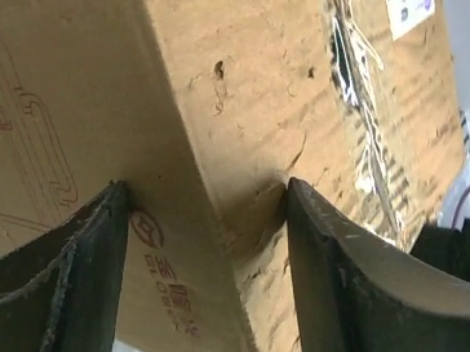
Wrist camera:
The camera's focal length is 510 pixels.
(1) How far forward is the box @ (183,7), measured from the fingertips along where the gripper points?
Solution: 0.015 meters along the approach axis.
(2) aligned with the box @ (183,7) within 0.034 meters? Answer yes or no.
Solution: no
